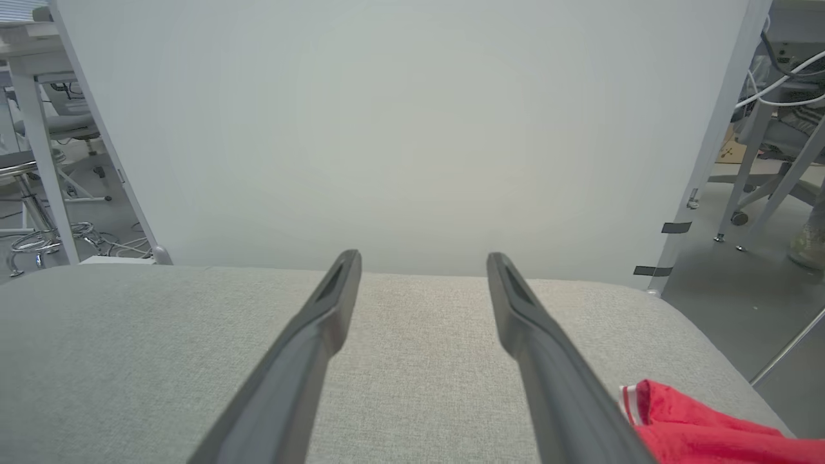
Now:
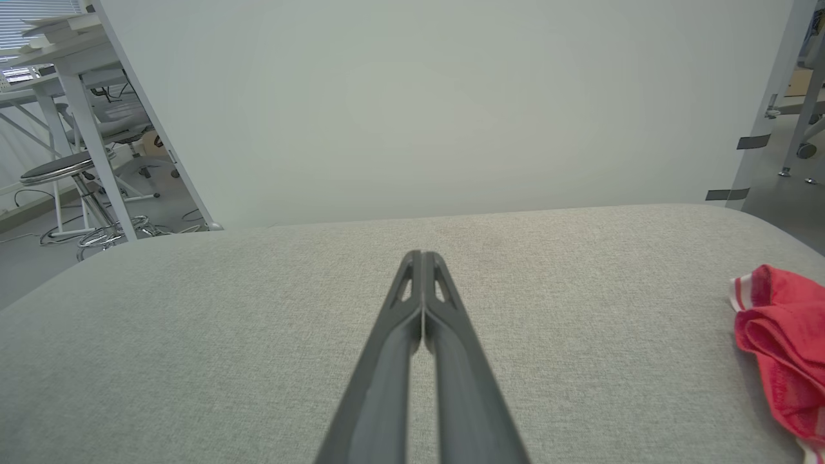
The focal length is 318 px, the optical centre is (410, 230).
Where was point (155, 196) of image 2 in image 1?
[106, 199]
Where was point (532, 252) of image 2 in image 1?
[454, 332]
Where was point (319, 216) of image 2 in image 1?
[268, 251]
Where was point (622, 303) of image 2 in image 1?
[522, 401]
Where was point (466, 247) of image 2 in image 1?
[393, 320]
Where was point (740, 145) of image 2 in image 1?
[664, 229]
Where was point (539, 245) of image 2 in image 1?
[462, 323]
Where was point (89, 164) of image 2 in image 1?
[33, 166]
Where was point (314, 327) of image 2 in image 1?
[221, 405]
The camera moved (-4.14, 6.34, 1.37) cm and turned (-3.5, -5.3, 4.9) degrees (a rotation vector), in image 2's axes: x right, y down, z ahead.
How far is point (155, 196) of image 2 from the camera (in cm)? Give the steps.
In image 1: (106, 199)
Lens distortion: too large to triangulate
Depth: about 217.1 cm
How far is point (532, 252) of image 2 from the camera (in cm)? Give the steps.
In image 1: (454, 332)
Lens distortion: small
Corrected for the turn = (454, 332) rotated by (3.5, 5.3, -4.9) degrees = (491, 307)
Parallax in y = 307 - 252 = 55 px
Pixels from centre = 307 - 230 = 77 px
Depth = (focal length * move down - pixels from centre * move ahead) / parallax = (318 * 6.34 - 77 * 1.37) / 55 = (2016.12 - 105.49) / 55 = 1910.63 / 55 = 34.7 cm
